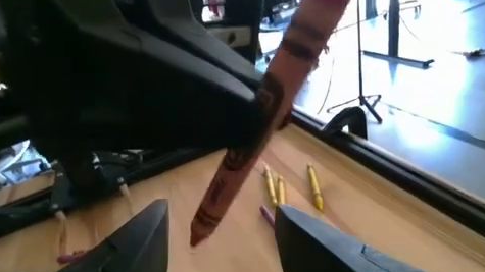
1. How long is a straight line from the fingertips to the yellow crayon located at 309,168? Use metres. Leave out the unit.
0.374
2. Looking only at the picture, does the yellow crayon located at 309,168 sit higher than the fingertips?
yes
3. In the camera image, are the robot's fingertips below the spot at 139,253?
no
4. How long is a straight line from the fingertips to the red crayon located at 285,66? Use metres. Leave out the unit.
0.054
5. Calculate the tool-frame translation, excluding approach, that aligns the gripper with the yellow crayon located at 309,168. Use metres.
right: 0.140, down: 0.118
